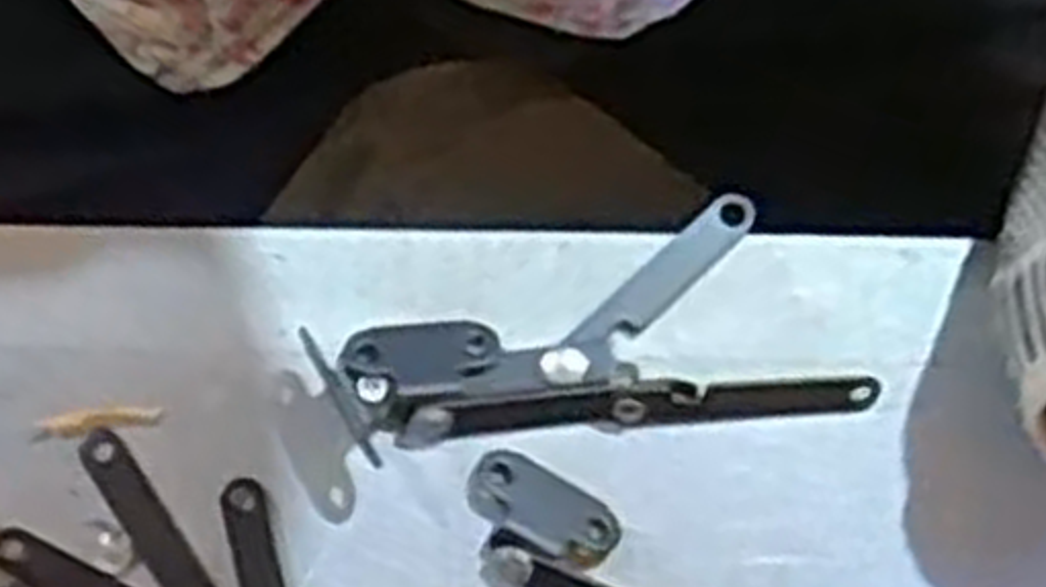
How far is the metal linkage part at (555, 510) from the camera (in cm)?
30.6
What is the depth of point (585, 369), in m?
0.31
